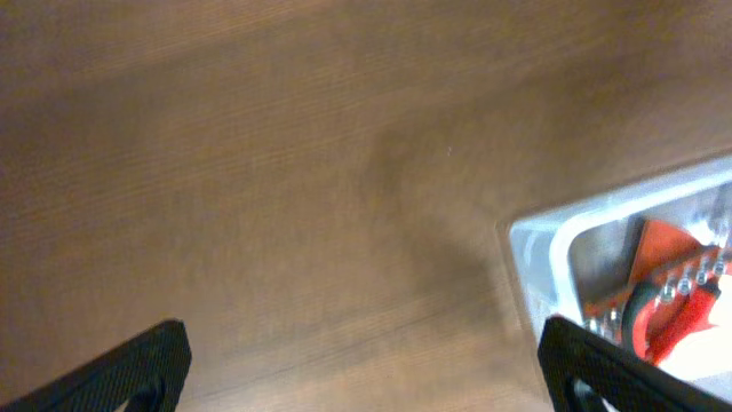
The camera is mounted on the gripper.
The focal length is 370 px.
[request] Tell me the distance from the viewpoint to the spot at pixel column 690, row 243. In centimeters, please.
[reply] 27.3 centimeters.
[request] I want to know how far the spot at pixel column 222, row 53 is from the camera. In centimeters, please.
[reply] 28.5 centimeters.
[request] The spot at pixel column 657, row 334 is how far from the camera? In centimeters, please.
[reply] 27.6 centimeters.
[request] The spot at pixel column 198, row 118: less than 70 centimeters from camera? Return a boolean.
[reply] True
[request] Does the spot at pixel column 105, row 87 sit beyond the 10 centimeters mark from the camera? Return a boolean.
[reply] True
